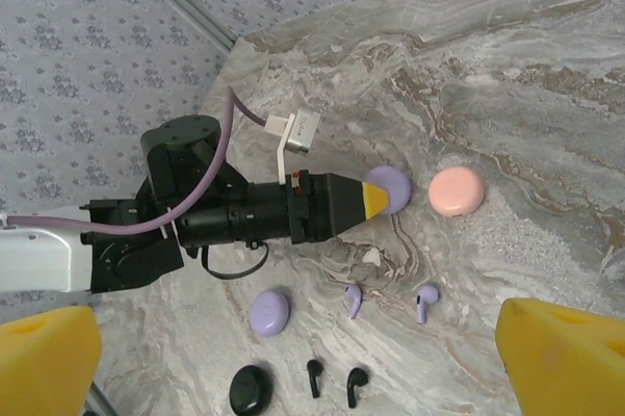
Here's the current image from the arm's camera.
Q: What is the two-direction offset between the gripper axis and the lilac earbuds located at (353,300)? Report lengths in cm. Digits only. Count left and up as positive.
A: (-5.8, -21.4)
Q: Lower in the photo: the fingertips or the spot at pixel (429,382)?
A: the spot at pixel (429,382)
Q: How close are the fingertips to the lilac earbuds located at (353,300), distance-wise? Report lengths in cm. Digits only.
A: 32.2
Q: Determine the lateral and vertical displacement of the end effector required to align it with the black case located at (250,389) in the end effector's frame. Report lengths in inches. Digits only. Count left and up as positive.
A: (1.7, -12.0)
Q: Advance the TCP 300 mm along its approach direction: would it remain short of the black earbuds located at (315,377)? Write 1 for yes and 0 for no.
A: 0
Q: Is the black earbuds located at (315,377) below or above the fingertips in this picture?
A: below
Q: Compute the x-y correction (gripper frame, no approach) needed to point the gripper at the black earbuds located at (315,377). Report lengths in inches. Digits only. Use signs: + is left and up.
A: (-0.8, -10.5)
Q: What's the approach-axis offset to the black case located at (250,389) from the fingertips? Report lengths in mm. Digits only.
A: 204
